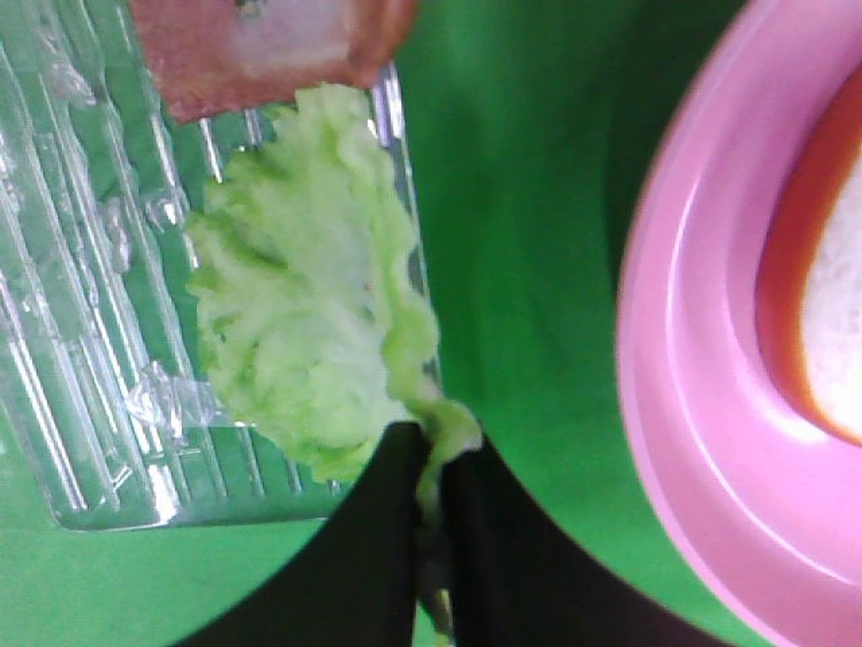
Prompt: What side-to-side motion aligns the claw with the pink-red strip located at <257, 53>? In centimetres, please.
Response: 3.6cm left

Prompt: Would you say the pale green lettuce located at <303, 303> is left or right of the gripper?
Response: Left

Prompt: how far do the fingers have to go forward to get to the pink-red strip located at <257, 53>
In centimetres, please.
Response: 5.3cm

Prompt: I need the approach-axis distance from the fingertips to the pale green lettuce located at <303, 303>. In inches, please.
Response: 1.5in

